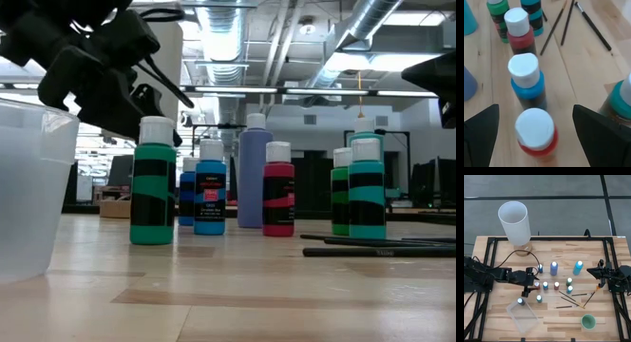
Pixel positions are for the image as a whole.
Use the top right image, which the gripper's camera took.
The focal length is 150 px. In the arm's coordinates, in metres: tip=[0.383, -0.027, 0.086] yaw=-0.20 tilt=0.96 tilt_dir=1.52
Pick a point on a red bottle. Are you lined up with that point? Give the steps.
Red bottle: pixel (536, 134)
Spot straight below the gripper: (540, 111)
Gap right in the picture ≈ -0.003 m
Gap up in the picture ≈ -0.017 m
Picture right, in the arm's axes = (cos(yaw), sin(yaw)) = (cos(-0.20), sin(-0.20)) = (0.980, -0.199)
Picture up, in the arm's axes = (-sin(yaw), cos(yaw)) = (0.199, 0.980)
Move = gap right × picture right + gap up × picture up = -0.003 × (0.980, -0.199) + (-0.017) × (0.199, 0.980) = (-0.006, -0.016) m
New position = tip + move = (0.383, -0.027) + (-0.006, -0.016) = (0.377, -0.043) m
Distance to move = √((-0.006)² + (-0.016)²) = 0.017 m
Lined up (within 0.02 m)? 0.017 < 0.02, so yes
